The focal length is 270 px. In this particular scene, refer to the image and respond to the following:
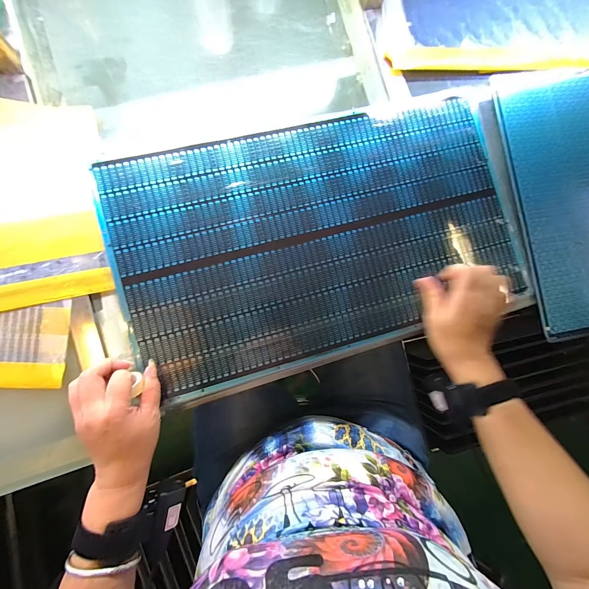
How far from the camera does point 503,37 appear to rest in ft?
1.39

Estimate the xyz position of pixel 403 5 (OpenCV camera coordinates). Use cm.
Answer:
(15.9, -42.6, 40.5)

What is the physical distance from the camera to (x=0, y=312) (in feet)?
1.02

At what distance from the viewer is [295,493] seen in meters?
0.28

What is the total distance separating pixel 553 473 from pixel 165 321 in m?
0.45

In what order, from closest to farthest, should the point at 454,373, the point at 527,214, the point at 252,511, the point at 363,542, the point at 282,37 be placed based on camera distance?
the point at 363,542
the point at 252,511
the point at 454,373
the point at 282,37
the point at 527,214

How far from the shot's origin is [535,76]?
1.431 ft

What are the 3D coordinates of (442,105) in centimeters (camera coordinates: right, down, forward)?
(21.9, -28.4, 41.5)

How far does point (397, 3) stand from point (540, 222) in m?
0.39

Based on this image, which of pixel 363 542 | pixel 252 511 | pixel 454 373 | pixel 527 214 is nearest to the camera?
pixel 363 542

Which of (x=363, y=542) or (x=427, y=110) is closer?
(x=363, y=542)

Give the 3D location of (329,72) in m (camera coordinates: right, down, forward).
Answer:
(0.051, -0.323, 0.398)

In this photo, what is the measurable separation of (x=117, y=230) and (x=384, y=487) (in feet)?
1.42

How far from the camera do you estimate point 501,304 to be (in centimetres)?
35.6

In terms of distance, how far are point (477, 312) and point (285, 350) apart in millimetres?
245

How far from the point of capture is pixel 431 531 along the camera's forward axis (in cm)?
27.5

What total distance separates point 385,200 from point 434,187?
0.256 ft

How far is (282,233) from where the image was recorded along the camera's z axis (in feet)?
1.22

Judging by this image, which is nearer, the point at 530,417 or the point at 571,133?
the point at 530,417

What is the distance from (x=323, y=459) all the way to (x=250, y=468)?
11.9 centimetres

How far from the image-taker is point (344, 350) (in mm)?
376

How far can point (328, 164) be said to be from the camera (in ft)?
1.26

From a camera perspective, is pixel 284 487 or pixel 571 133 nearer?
pixel 284 487
